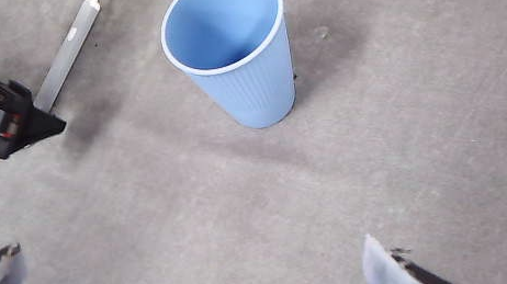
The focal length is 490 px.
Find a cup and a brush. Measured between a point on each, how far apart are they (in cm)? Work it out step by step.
Cup: pixel (235, 49), depth ≈ 40.0 cm
Brush: pixel (75, 49), depth ≈ 50.9 cm
Gap in the image plane ≈ 15.9 cm
Depth gap = 50.9 − 40.0 = 10.9 cm
Straight-line distance = √(gap in the image plane² + depth gap²) = √(15.9² + 10.9²) = 19.3 cm
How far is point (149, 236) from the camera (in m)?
0.401
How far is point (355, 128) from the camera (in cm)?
37.3
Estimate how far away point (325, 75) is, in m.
0.398
